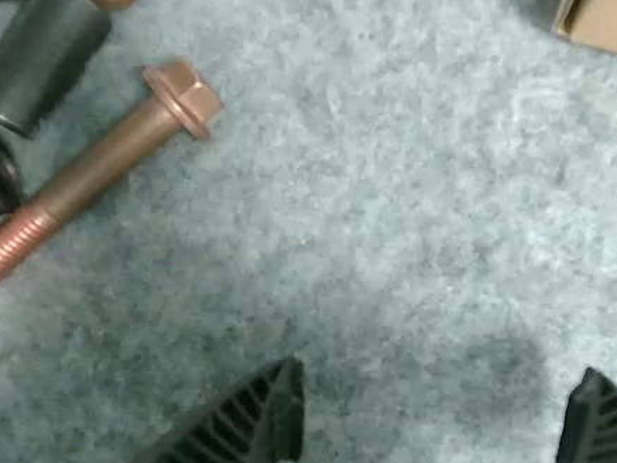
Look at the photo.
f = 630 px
Point column 408, row 16 is how far from the camera? No need to be exact. Tell me briefly. -> 143 mm.
depth from camera for point column 531, row 332
No need to be exact. Tell me briefly. -> 126 mm or so.
How far does point column 609, row 74 lie from the point of view of this shot? No need to be exact. Answer in a sentence. -> That's 134 mm.
Distance from point column 50, row 4 to point column 300, row 257? No need to be exact. Tell me briefly. -> 78 mm
Does point column 410, row 126 sit beyond the 70 mm mark from the camera? -> yes
